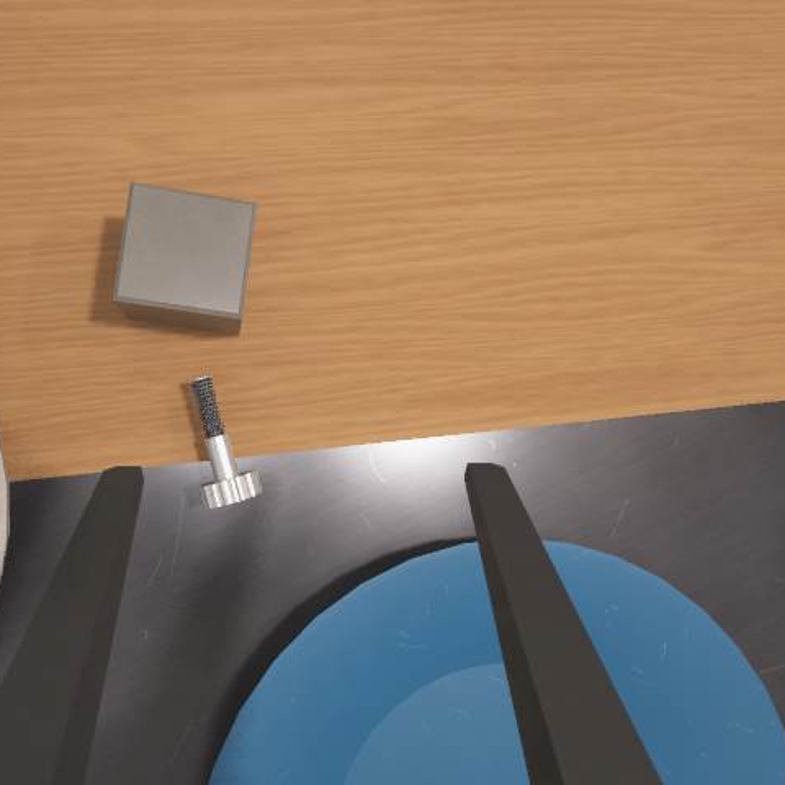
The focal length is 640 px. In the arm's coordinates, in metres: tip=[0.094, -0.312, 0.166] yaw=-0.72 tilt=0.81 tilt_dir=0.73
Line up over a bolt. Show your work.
Bolt: at (219, 453)
Spot straight below the gripper: (267, 454)
Error right in the picture ≈ -0.016 m
Error up in the picture ≈ 0.000 m
Picture right, in the arm's axes = (cos(yaw), sin(yaw)) = (cos(-0.72), sin(-0.72)) = (0.752, -0.659)
Picture up, in the arm's axes = (-sin(yaw), cos(yaw)) = (0.659, 0.752)
Move = error right × picture right + error up × picture up = -0.016 × (0.752, -0.659) + 0.000 × (0.659, 0.752) = (-0.012, 0.011) m
New position = tip + move = (0.094, -0.312) + (-0.012, 0.011) = (0.082, -0.301) m
Distance to move = √((-0.012)² + 0.011²) = 0.016 m
Already lined up (within 0.02 m)? 0.016 < 0.02, so yes
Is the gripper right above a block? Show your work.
Block: at (183, 259)
Spot straight below the gripper: (267, 454)
Error right in the picture ≈ -0.026 m
Error up in the picture ≈ 0.056 m
Picture right, in the arm's axes = (cos(yaw), sin(yaw)) = (cos(-0.72), sin(-0.72)) = (0.752, -0.659)
Picture up, in the arm's axes = (-sin(yaw), cos(yaw)) = (0.659, 0.752)
Move = error right × picture right + error up × picture up = -0.026 × (0.752, -0.659) + 0.056 × (0.659, 0.752) = (0.017, 0.059) m
New position = tip + move = (0.094, -0.312) + (0.017, 0.059) = (0.111, -0.253) m
Distance to move = √(0.017² + 0.059²) = 0.061 m
Lined up (within 0.02 m)? 0.061 ≥ 0.02, so no
